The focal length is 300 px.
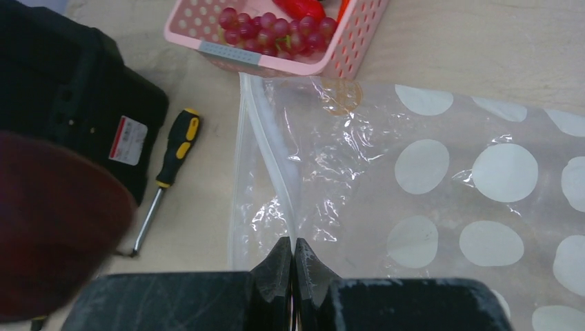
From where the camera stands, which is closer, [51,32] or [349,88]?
[349,88]

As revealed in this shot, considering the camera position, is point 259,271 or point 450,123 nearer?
point 259,271

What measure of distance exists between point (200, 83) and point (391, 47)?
0.251m

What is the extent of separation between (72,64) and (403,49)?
33.7 centimetres

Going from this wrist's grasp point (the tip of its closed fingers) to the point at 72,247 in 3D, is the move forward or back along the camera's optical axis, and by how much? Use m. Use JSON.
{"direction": "back", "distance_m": 0.027}

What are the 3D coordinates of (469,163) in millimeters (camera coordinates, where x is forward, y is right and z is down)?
(238, 137, -4)

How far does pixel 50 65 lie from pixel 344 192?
11.92 inches

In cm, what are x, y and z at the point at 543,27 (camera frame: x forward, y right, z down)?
(25.9, 21.5, -12.4)

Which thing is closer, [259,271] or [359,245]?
[259,271]

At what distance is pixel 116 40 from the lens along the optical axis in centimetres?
51.4

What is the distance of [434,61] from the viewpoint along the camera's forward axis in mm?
289

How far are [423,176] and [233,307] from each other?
9.36 inches

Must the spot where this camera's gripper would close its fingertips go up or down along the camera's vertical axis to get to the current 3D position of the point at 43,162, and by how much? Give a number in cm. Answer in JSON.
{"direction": "up", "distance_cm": 3.9}

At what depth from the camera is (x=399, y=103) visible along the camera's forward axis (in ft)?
0.817

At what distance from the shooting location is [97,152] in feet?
1.078

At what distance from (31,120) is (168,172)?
0.139 meters

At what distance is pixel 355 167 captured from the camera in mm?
247

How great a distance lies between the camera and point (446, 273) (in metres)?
0.233

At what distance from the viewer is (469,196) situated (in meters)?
0.237

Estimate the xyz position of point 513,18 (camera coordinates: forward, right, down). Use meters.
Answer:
(0.270, 0.197, -0.137)

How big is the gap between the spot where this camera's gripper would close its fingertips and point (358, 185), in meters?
0.116

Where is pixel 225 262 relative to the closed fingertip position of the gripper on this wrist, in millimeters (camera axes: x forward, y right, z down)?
(184, -78, 67)

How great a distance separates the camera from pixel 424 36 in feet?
0.979

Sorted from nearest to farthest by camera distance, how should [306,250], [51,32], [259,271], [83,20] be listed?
[259,271], [306,250], [51,32], [83,20]

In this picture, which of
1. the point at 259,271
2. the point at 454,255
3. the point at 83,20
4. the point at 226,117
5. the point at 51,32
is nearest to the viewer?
the point at 259,271

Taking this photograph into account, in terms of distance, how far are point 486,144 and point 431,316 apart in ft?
0.819

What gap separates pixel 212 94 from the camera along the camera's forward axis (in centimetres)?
39.5
